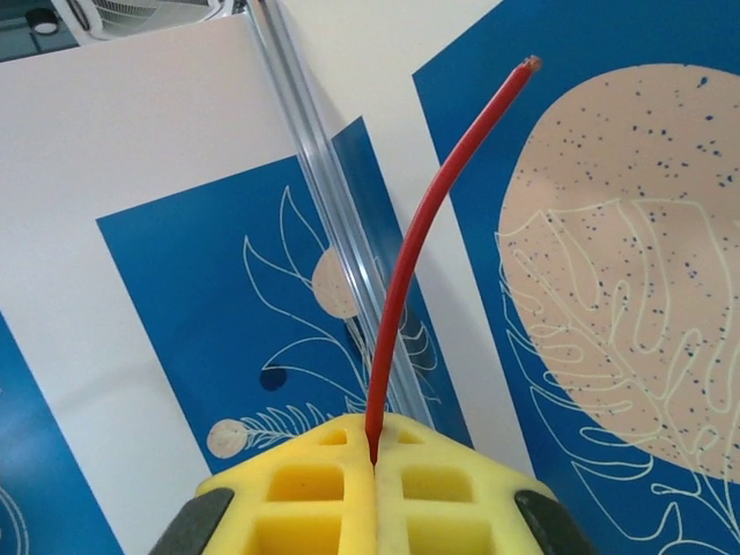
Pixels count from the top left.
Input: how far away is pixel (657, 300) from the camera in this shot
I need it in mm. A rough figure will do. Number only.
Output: 246
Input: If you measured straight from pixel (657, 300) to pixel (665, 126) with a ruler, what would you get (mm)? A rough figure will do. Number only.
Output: 93
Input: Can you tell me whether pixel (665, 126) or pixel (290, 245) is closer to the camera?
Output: pixel (665, 126)
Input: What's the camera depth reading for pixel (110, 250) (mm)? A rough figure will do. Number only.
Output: 527
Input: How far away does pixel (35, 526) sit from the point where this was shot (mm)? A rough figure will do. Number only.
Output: 510
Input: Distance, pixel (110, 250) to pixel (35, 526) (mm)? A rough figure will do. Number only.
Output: 323
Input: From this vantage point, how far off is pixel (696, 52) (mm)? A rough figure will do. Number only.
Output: 187
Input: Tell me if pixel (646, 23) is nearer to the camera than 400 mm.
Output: Yes.
